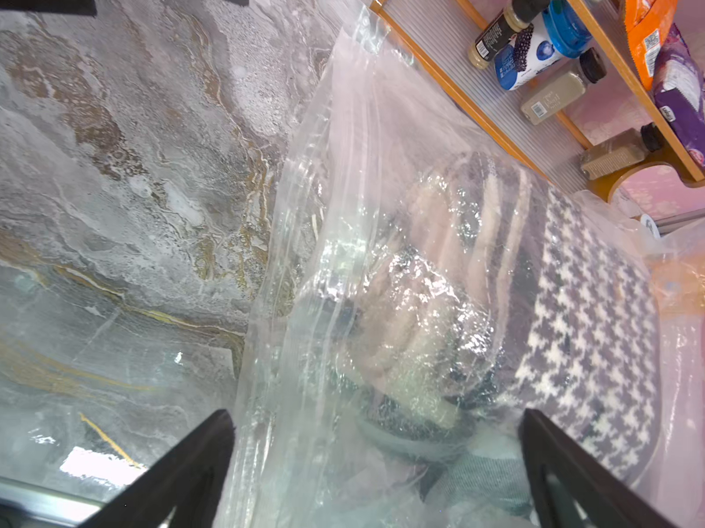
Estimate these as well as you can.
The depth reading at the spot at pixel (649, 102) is 0.338 metres.
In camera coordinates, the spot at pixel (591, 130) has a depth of 0.547 metres.
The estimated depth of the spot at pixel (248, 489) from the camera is 0.228 metres.
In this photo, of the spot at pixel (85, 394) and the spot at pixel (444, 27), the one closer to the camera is the spot at pixel (85, 394).
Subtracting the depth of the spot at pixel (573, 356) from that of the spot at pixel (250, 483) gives 0.042 metres.
